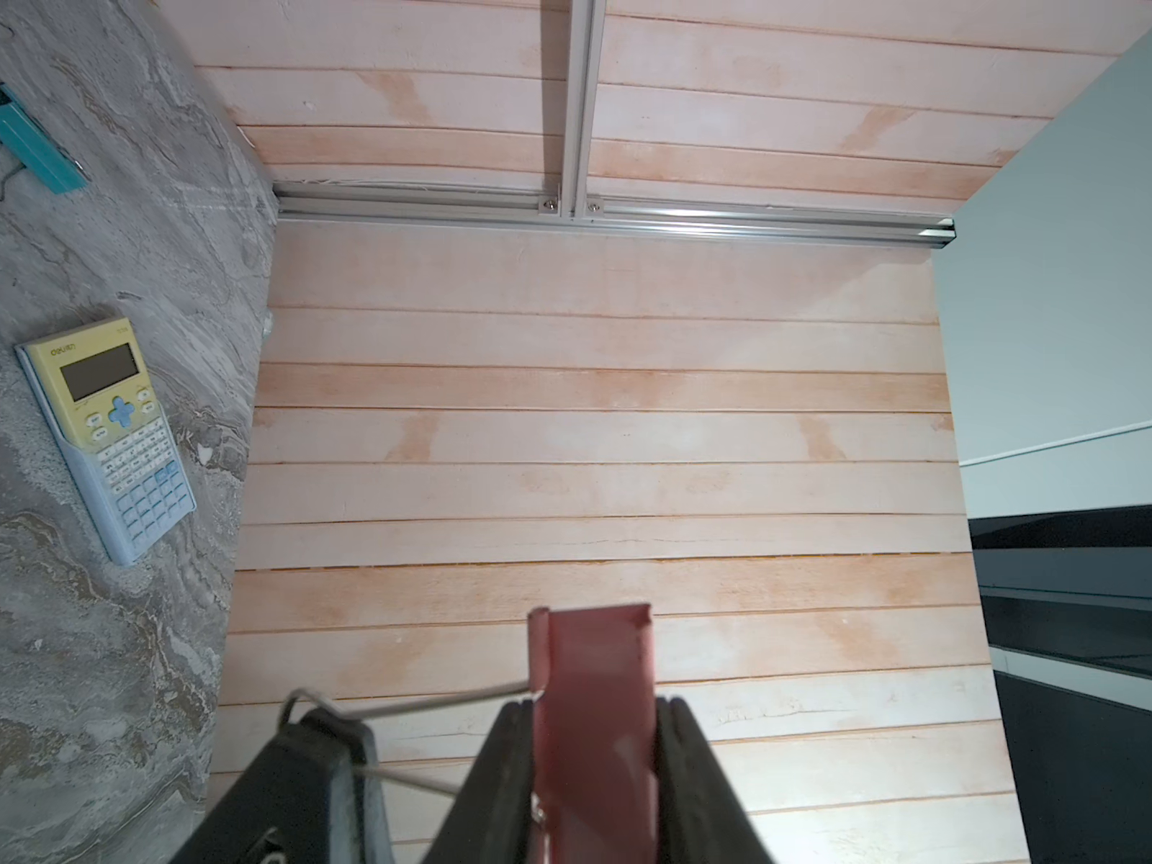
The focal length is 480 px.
Prompt: Estimate the camera's range to the blue binder clip at [60, 169].
a. 308 millimetres
b. 599 millimetres
Response: a

Prompt: Length of the yellow-and-blue calculator?
a. 231 millimetres
b. 156 millimetres
Response: b

Prompt: The blue binder clip at [60, 169] from the yellow-and-blue calculator at [84, 367], distance?
a. 82 millimetres
b. 117 millimetres
Response: b

